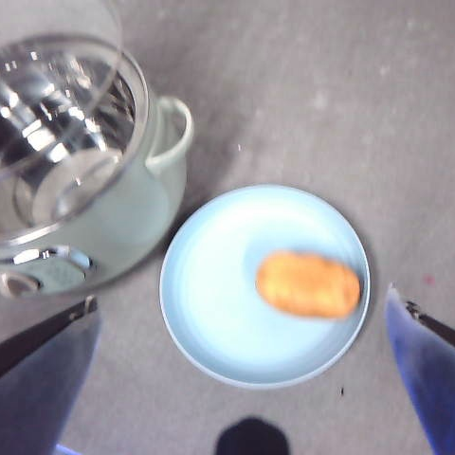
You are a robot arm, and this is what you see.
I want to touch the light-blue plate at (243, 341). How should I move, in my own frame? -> left by 2 millimeters, then down by 174 millimeters, then forward by 219 millimeters
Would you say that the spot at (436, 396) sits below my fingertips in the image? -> yes
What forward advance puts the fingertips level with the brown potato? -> 206 millimeters
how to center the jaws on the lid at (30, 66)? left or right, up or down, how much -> left by 216 millimeters, then up by 66 millimeters
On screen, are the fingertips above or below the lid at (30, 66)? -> below
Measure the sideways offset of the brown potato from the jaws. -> right by 51 millimeters
